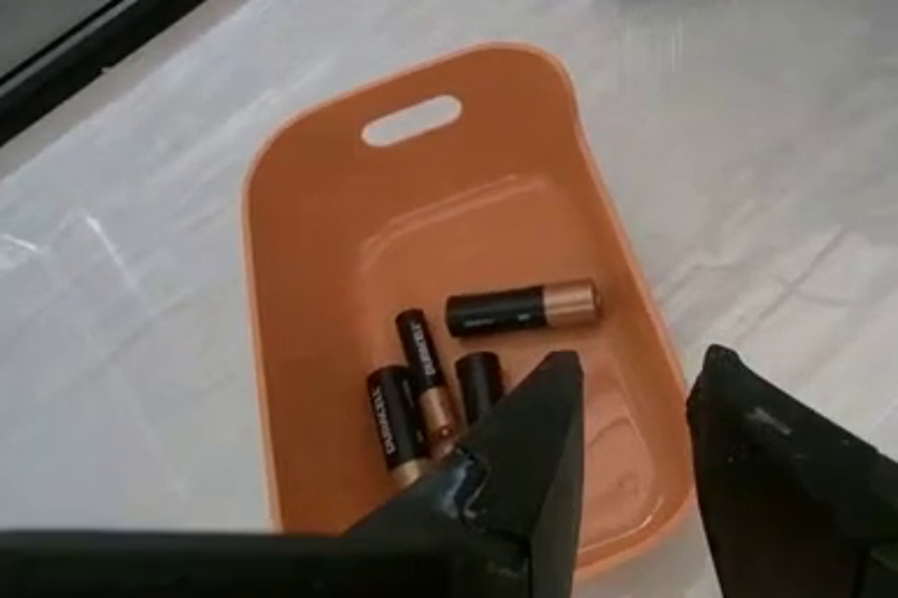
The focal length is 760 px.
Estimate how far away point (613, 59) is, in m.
0.298
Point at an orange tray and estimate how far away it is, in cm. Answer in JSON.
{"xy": [466, 210], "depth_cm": 27.2}
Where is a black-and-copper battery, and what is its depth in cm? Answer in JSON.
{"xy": [547, 305], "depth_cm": 22.9}
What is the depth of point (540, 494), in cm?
6.8
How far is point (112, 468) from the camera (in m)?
0.261
